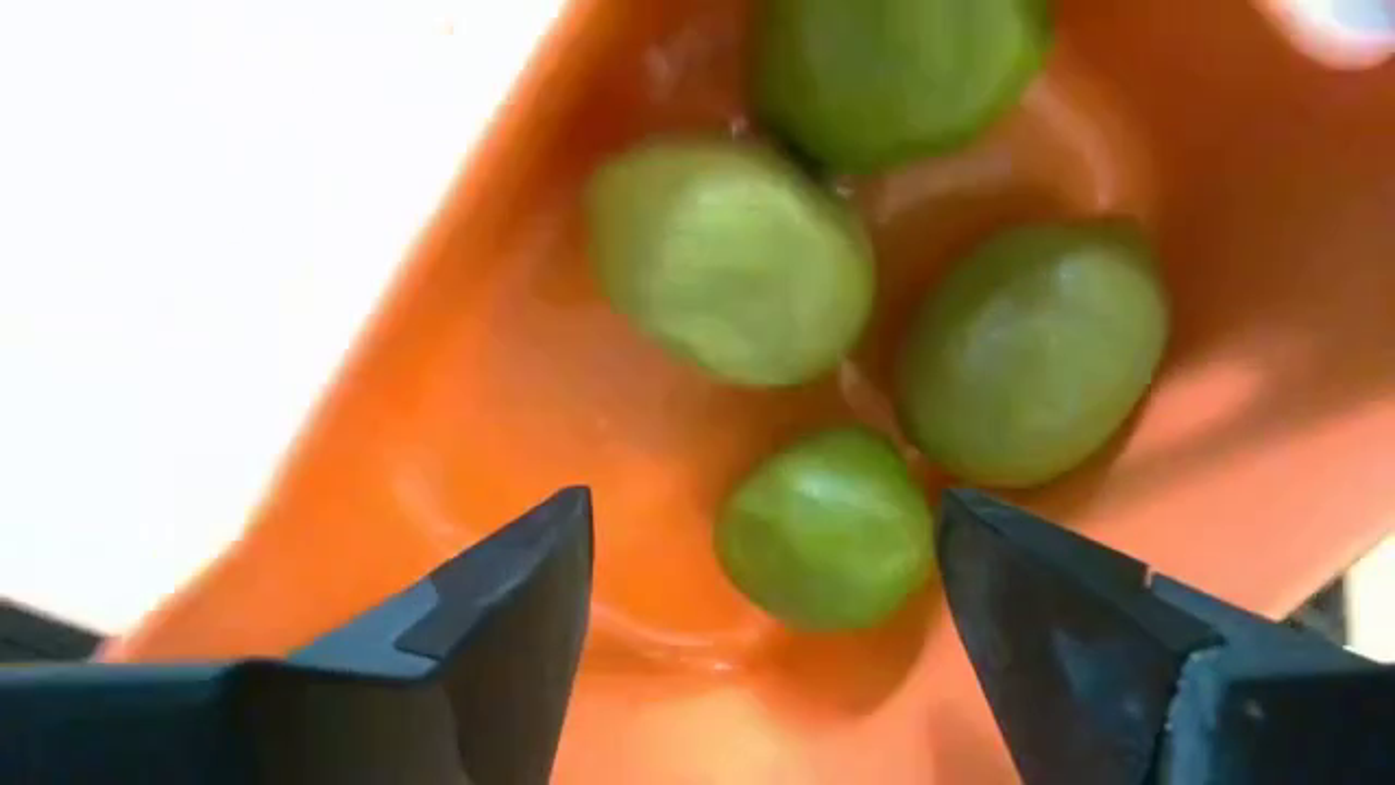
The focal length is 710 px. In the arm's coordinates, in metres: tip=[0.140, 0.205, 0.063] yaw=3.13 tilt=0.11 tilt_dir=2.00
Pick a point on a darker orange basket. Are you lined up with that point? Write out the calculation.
Darker orange basket: pixel (1184, 127)
Going straight down, the gripper lands at: (751, 402)
Offset right in the image ≈ 0.087 m
Offset up in the image ≈ 0.051 m
Image right, in the arm's axes = (cos(yaw), sin(yaw)) = (cos(3.13), sin(3.13)) = (-1.000, 0.012)
Image up, in the arm's axes = (-sin(yaw), cos(yaw)) = (-0.012, -1.000)
Move = offset right × image right + offset up × image up = 0.087 × (-1.000, 0.012) + 0.051 × (-0.012, -1.000) = (-0.088, -0.050) m
Goal = tip + move = (0.140, 0.205) + (-0.088, -0.050) = (0.052, 0.155) m
Distance to move = √((-0.088)² + (-0.050)²) = 0.101 m
Lined up (within 0.02 m)? 0.101 ≥ 0.02, so no
